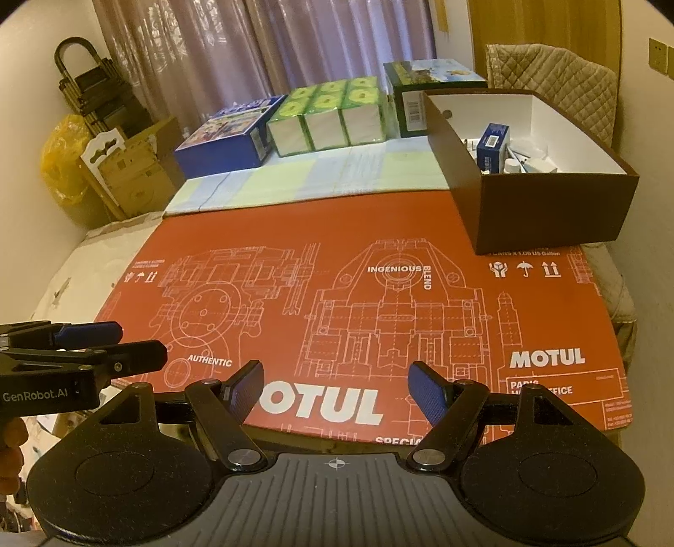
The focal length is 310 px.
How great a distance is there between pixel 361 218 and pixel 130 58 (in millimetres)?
2088

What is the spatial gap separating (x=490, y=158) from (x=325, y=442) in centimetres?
45.9

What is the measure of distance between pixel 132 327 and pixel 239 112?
626 mm

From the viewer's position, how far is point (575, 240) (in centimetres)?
33.4

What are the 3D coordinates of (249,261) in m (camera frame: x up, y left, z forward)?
(0.045, 0.129, 0.462)

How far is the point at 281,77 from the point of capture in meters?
1.375

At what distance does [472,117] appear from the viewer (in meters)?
0.522

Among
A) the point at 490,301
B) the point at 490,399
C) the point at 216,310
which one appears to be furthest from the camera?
the point at 216,310

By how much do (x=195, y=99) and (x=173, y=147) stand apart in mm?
605

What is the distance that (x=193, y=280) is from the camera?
0.463 m

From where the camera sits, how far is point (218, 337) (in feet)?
1.238

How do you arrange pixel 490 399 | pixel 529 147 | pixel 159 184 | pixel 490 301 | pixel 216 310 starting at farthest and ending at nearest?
pixel 159 184
pixel 529 147
pixel 216 310
pixel 490 301
pixel 490 399

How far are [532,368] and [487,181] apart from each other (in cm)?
19.8

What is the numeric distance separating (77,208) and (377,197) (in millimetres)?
1729

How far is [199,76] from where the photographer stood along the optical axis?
1.406 meters

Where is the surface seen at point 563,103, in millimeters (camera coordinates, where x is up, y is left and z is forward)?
(512, -622, 570)

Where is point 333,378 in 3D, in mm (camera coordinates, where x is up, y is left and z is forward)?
(-88, 1, 310)

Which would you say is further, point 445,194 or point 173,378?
point 445,194

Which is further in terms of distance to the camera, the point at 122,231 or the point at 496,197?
the point at 122,231

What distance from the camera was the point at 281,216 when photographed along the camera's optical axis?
20.60 inches

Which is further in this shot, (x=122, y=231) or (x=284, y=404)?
(x=122, y=231)

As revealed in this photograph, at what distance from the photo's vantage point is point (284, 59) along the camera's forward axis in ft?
4.321

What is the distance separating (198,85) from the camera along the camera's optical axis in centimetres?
144.7
